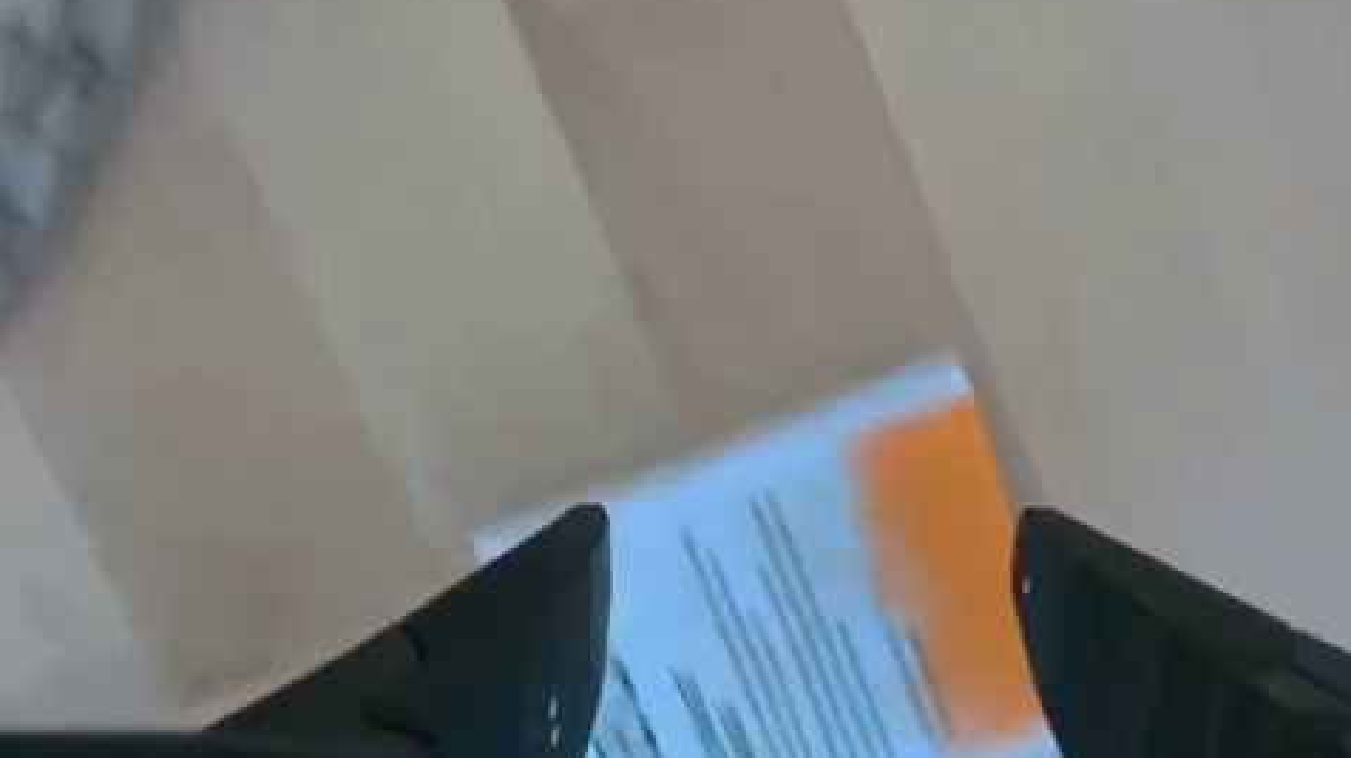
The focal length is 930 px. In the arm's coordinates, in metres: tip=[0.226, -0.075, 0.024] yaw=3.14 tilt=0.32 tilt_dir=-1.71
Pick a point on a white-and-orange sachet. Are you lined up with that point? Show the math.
White-and-orange sachet: pixel (793, 620)
Going straight down, the gripper lands at: (780, 532)
Gap right in the picture ≈ 0.002 m
Gap up in the picture ≈ -0.014 m
Picture right, in the arm's axes = (cos(yaw), sin(yaw)) = (cos(3.14), sin(3.14)) = (-1.000, 0.002)
Picture up, in the arm's axes = (-sin(yaw), cos(yaw)) = (-0.002, -1.000)
Move = gap right × picture right + gap up × picture up = 0.002 × (-1.000, 0.002) + (-0.014) × (-0.002, -1.000) = (-0.002, 0.014) m
New position = tip + move = (0.226, -0.075) + (-0.002, 0.014) = (0.224, -0.061) m
Length of the move = √((-0.002)² + 0.014²) = 0.014 m
Lined up (within 0.02 m)? 0.014 < 0.02, so yes
